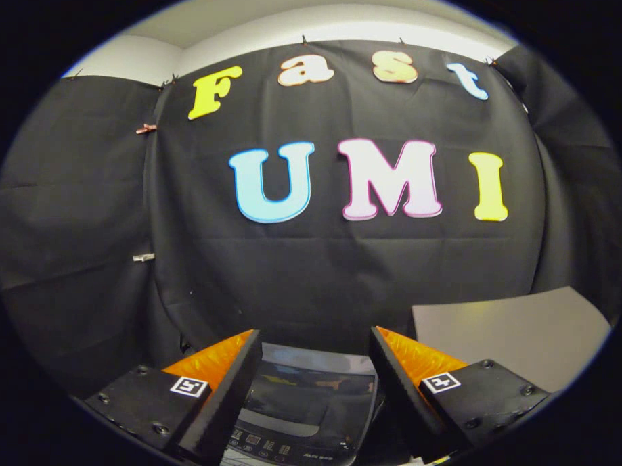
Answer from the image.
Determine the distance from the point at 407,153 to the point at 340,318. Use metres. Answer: 0.723
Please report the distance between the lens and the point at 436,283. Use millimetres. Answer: 675
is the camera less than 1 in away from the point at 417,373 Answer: no
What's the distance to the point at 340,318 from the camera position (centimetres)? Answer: 75.5
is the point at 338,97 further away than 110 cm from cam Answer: no
